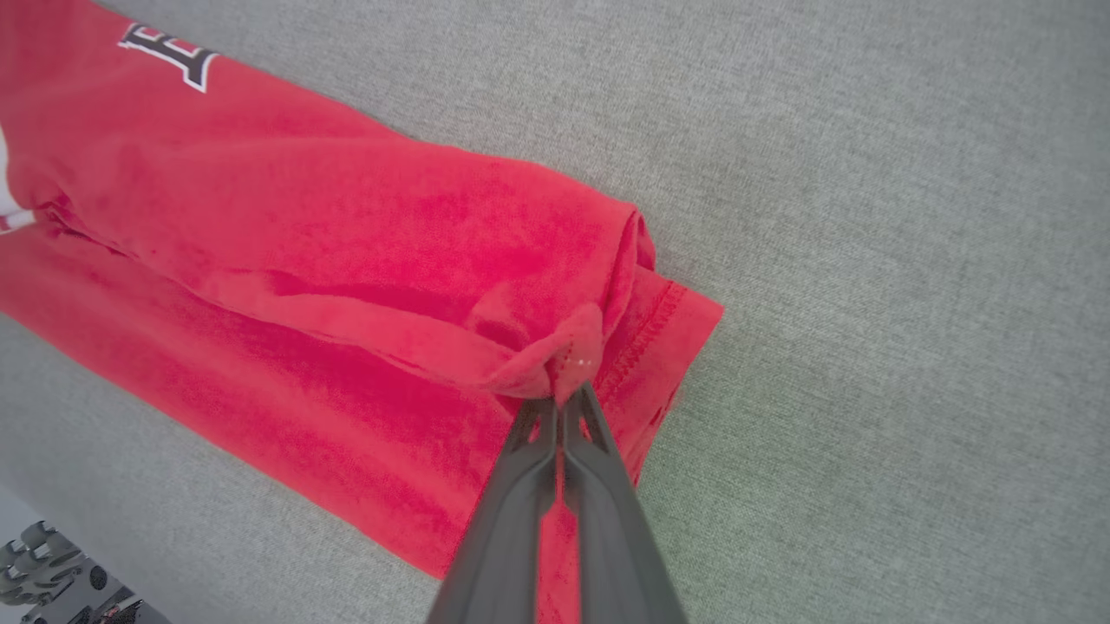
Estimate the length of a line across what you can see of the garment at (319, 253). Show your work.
Real size ≈ 13.6 cm
Endpoints: (234, 453), (376, 122)
Size in pixels = √((376 - 234)² + (453 - 122)²) = 360 px
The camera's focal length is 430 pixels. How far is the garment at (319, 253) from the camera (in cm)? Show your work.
Distance = focal length × real size / size in pixels = 430 × 13.6 / 360 = 16.2 cm
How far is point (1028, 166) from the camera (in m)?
0.143
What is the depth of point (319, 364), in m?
0.154
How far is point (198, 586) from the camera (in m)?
0.171
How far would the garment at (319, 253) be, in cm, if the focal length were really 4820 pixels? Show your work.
Distance = focal length × real size / size in pixels = 4820 × 13.6 / 360 = 182.1 cm
